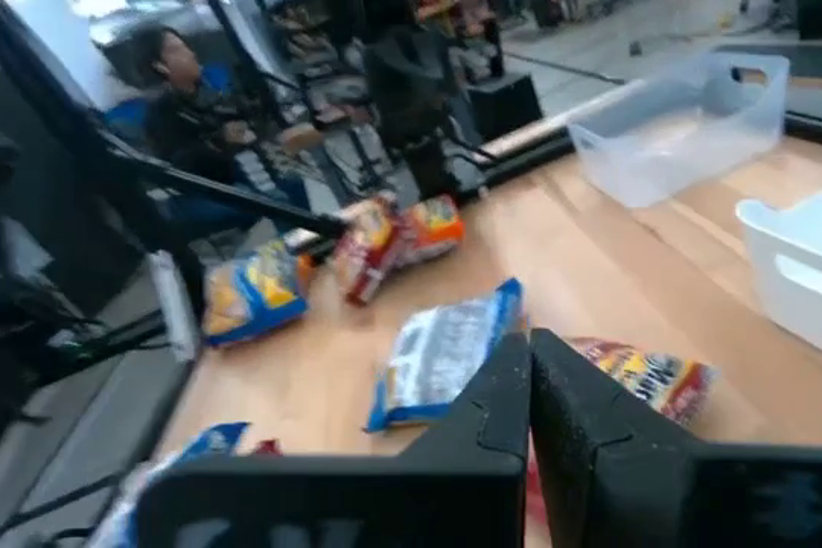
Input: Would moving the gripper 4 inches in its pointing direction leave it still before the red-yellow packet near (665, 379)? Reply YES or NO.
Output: YES
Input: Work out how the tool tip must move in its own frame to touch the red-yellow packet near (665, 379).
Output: right 0.094 metres, down 0.096 metres, forward 0.140 metres
